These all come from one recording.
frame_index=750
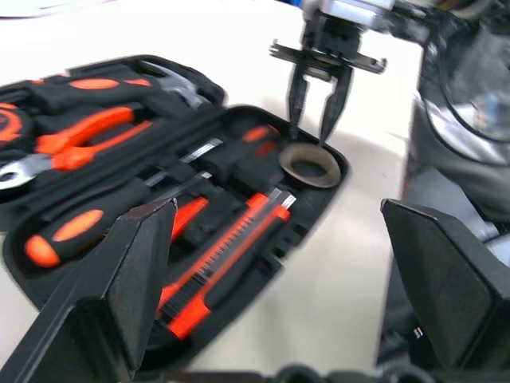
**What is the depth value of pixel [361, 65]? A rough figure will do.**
Approx. 26 cm

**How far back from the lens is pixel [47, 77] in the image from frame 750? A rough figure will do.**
Approx. 29 cm

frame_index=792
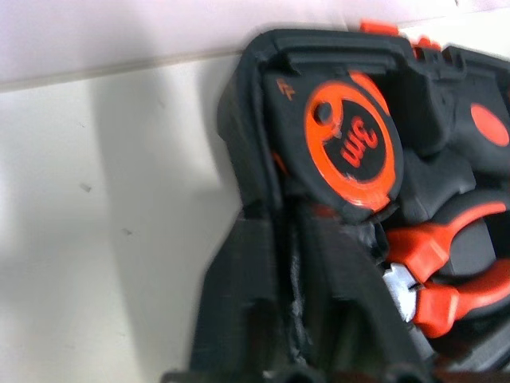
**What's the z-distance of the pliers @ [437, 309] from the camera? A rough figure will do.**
Approx. 12 cm

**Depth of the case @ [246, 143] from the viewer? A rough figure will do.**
Approx. 9 cm

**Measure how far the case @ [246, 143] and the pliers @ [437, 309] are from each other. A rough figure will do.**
Approx. 10 cm

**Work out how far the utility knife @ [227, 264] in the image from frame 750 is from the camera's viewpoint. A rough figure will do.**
Approx. 20 cm

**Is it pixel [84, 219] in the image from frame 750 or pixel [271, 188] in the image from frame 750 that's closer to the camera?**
Pixel [84, 219] in the image from frame 750

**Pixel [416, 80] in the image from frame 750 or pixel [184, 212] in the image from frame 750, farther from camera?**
Pixel [416, 80] in the image from frame 750

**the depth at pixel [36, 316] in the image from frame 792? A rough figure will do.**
Approx. 8 cm

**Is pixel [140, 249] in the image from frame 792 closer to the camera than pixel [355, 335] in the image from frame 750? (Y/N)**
Y

